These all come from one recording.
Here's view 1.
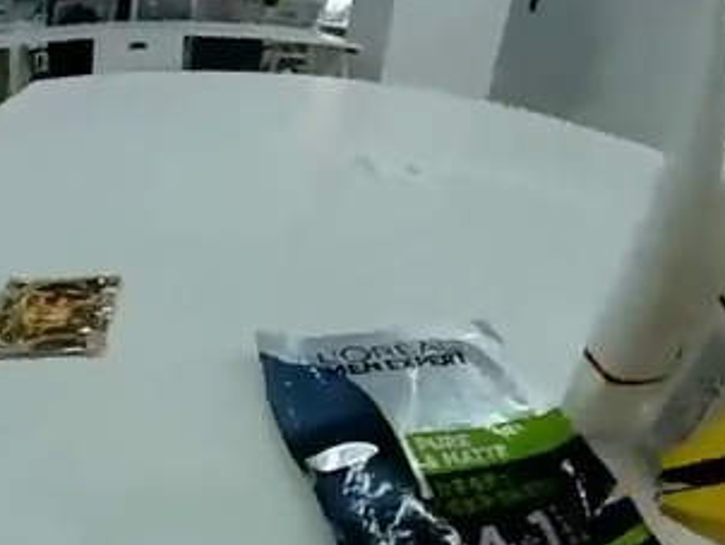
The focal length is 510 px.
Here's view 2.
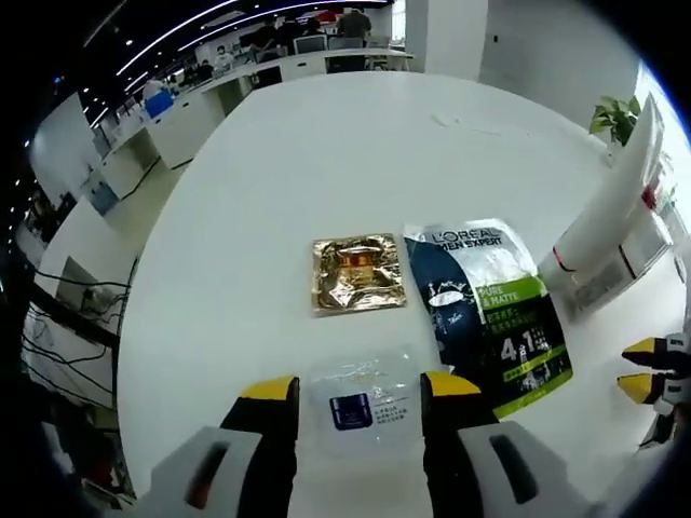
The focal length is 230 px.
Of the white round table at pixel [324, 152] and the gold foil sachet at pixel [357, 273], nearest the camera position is the gold foil sachet.
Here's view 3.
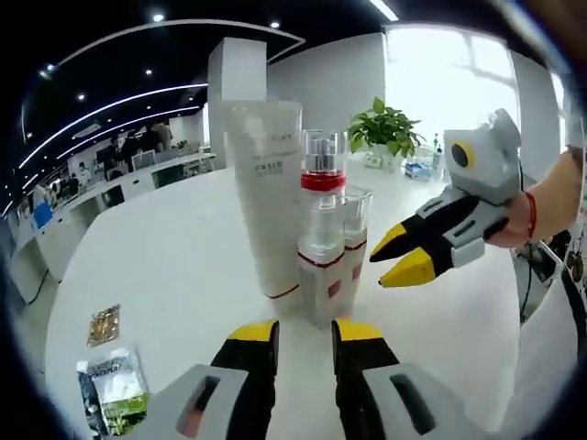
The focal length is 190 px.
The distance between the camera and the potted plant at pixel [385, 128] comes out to 79.5 cm.
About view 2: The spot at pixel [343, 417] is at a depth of 11.5 cm.
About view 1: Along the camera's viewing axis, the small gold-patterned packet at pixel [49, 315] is 19.9 cm out.
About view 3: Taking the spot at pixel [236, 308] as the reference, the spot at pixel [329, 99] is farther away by 186.5 cm.
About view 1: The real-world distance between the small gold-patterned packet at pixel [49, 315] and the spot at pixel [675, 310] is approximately 26.1 cm.
